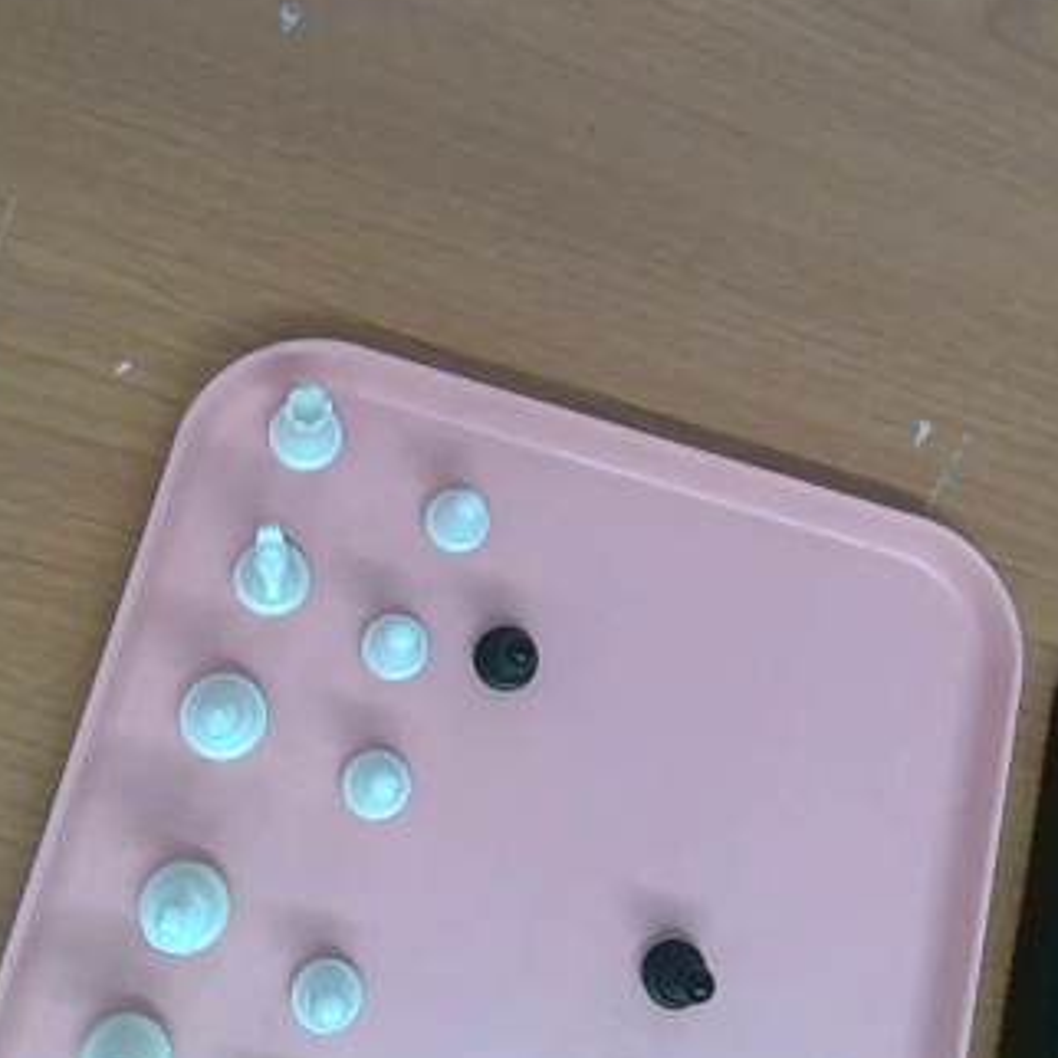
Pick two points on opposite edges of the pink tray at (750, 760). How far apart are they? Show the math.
Physical span: about 22.3 cm
Edges: (63, 780), (963, 1050)
Span in the image = sqrt((963 - 63)^2 + (1050 - 780)^2) = 940 px
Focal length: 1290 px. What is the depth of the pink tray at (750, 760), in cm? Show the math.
Depth = focal length * physical span / span in the image = 1290 * 22.3 / 940 = 30.6 cm
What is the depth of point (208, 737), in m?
0.29
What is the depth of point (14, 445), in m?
0.30
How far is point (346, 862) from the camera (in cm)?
29.6
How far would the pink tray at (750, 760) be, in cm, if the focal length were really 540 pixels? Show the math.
Depth = focal length * physical span / span in the image = 540 * 22.3 / 940 = 12.8 cm
